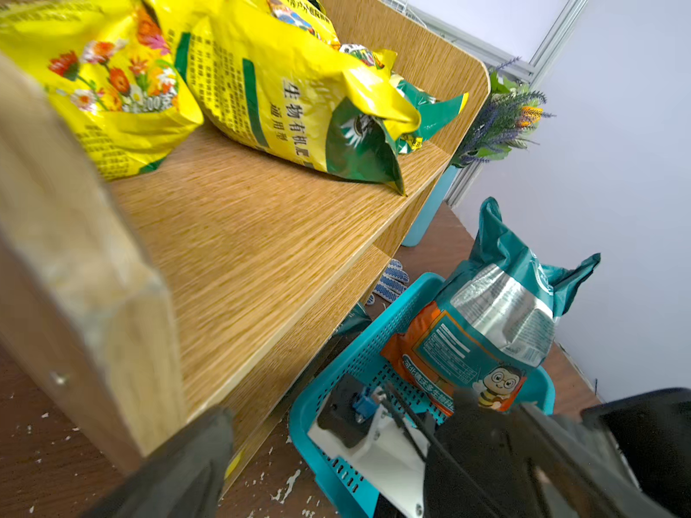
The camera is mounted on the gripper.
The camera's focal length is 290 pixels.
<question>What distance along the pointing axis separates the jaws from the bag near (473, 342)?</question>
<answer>9.3 in</answer>
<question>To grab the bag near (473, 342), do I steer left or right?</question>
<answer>right</answer>
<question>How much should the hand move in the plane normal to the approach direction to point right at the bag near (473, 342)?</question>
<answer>right: 5.9 in, down: 7.3 in</answer>
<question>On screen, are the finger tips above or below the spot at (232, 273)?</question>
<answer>below</answer>
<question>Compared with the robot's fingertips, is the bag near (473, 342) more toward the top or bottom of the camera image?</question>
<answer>top</answer>
